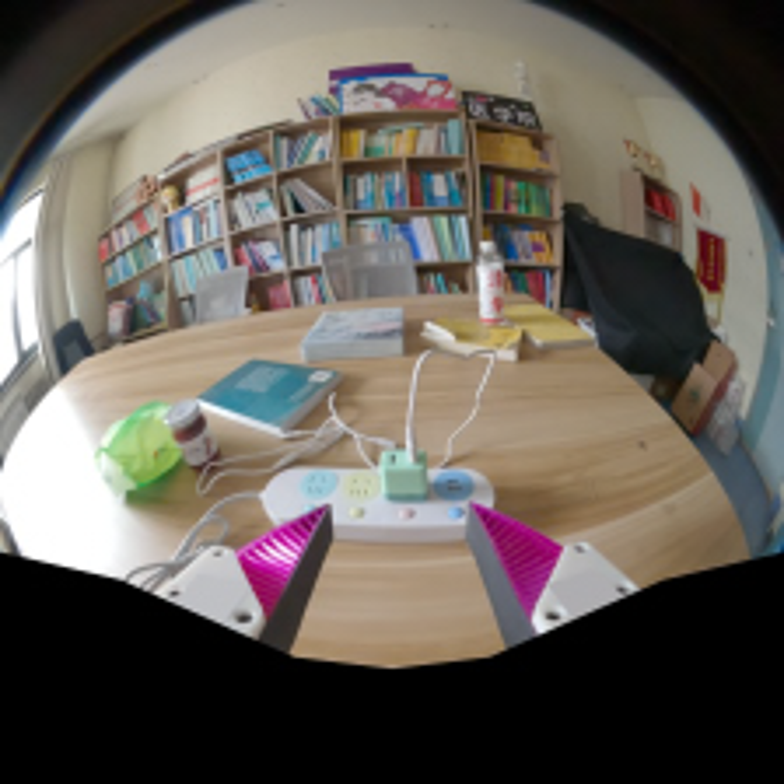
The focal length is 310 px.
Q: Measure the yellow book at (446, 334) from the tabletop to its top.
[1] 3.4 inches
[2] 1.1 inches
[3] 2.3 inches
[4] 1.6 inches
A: 4
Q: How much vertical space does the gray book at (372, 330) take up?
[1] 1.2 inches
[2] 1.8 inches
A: 2
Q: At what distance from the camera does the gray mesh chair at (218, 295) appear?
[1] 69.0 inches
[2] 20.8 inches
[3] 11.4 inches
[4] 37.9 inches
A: 1
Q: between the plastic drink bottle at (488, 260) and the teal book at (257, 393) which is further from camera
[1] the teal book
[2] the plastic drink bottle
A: 2
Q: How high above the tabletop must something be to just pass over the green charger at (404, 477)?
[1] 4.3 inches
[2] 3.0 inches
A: 2
